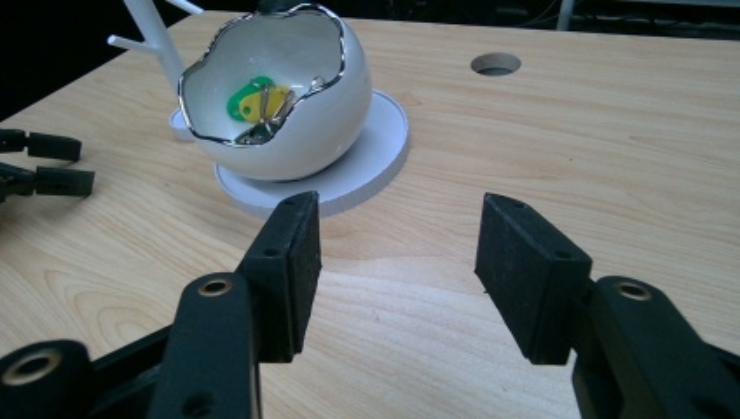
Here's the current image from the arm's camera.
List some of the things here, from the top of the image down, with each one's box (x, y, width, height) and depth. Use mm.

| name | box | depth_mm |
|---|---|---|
| white branch stand | [108, 0, 94, 141] | 327 |
| white ceramic bowl | [178, 3, 194, 179] | 312 |
| green key tag | [227, 75, 47, 47] | 316 |
| yellow key tag | [239, 86, 51, 38] | 321 |
| white round tray | [215, 91, 193, 127] | 299 |

